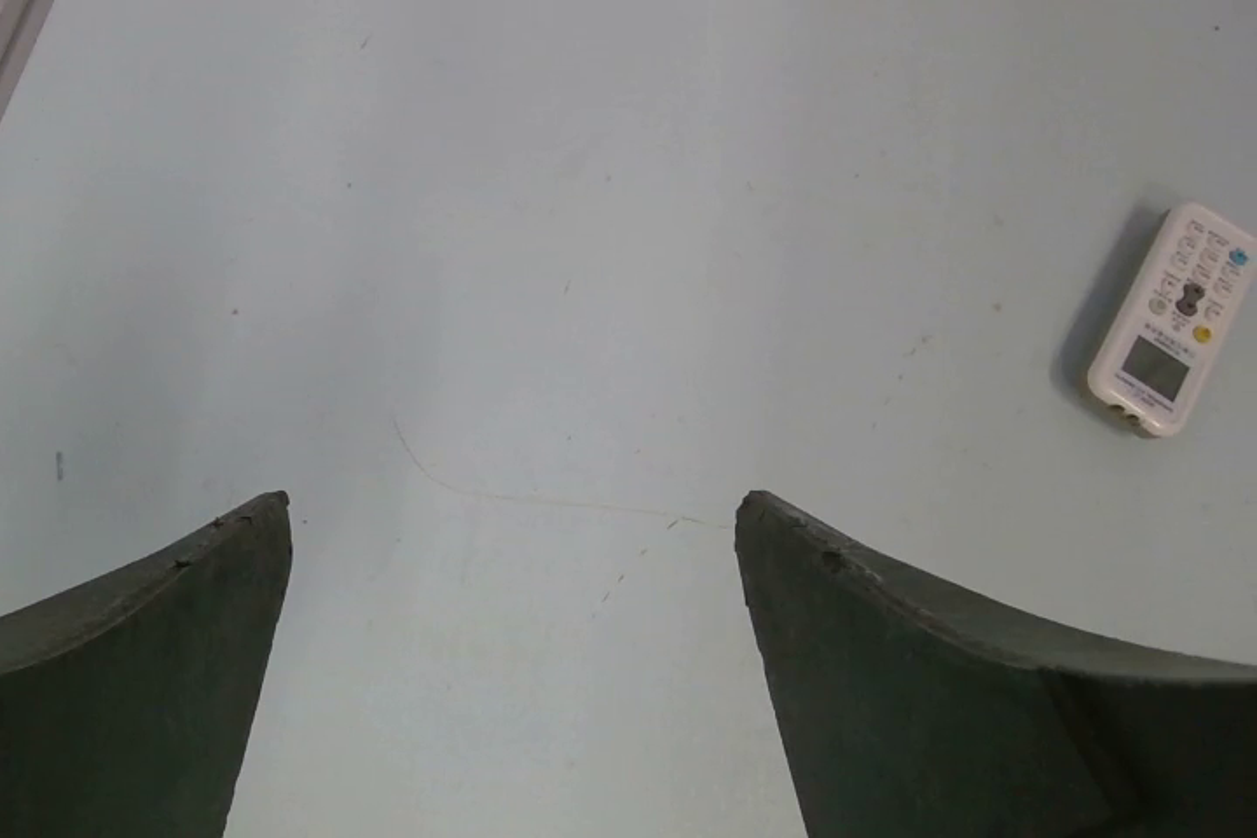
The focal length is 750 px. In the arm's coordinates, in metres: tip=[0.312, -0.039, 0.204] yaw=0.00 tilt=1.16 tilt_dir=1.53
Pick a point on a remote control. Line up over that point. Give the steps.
Remote control: pixel (1167, 336)
Going straight down, the gripper lands at: (486, 586)
Error right in the image ≈ 0.338 m
Error up in the image ≈ 0.119 m
Image right, in the arm's axes = (cos(yaw), sin(yaw)) = (cos(0.00), sin(0.00)) = (1.000, 0.000)
Image up, in the arm's axes = (-sin(yaw), cos(yaw)) = (0.000, 1.000)
Move = error right × image right + error up × image up = 0.338 × (1.000, 0.000) + 0.119 × (0.000, 1.000) = (0.338, 0.119) m
New position = tip + move = (0.312, -0.039) + (0.338, 0.119) = (0.650, 0.080) m
Length of the move = √(0.338² + 0.119²) = 0.358 m
Lined up to begin with (within 0.02 m)? 0.358 ≥ 0.02, so no
